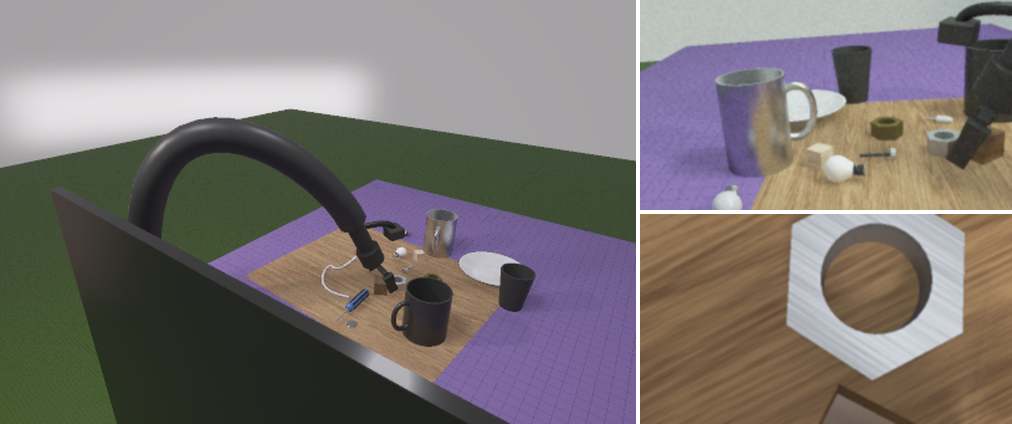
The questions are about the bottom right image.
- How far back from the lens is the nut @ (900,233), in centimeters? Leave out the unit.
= 11.8
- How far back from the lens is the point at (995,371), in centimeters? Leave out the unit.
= 13.2
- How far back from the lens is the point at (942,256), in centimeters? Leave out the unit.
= 11.4
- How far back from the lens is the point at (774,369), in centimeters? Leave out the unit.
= 13.4
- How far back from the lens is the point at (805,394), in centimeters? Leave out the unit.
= 13.4
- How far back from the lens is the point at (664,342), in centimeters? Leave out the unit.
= 13.6
